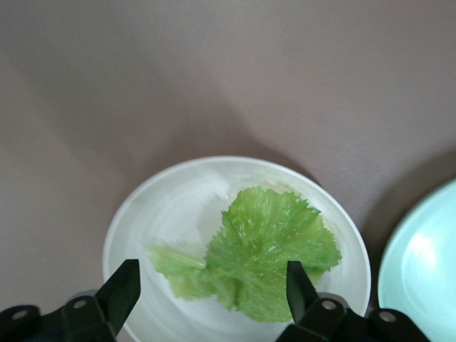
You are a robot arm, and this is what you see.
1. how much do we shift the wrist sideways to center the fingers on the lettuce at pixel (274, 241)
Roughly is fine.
Right by 4 cm
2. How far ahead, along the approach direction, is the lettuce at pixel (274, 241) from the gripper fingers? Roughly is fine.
5 cm
